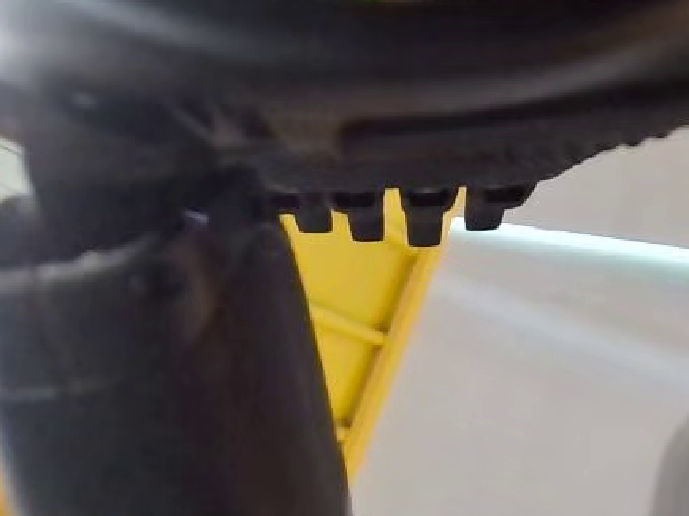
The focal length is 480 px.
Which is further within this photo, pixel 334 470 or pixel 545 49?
pixel 334 470

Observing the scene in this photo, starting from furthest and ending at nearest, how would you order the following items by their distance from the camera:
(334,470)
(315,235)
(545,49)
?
(315,235) → (334,470) → (545,49)

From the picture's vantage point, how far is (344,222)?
0.164m

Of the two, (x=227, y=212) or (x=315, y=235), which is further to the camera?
(x=315, y=235)

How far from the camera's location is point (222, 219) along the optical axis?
0.049 metres

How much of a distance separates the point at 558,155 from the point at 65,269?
53mm

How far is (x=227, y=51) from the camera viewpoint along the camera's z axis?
0.154 ft

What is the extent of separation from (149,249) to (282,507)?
3.5 cm

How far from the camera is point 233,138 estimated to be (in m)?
0.050

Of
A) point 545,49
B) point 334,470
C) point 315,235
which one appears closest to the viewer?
point 545,49

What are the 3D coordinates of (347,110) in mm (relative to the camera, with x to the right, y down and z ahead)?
(0, -14, 48)

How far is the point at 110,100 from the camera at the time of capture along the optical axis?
0.159 ft

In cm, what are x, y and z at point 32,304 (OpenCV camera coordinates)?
(-2.8, 0.4, 4.2)

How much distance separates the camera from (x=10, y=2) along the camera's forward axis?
5.3cm

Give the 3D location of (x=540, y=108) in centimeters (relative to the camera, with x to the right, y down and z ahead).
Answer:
(1.9, -1.4, 4.8)

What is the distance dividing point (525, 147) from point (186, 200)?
37 mm

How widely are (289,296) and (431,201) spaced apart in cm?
6.5

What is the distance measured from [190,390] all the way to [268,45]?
1.34 inches

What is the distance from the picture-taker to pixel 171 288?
4.4cm

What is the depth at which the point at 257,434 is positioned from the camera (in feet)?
0.171

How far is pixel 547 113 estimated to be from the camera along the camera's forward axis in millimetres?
48
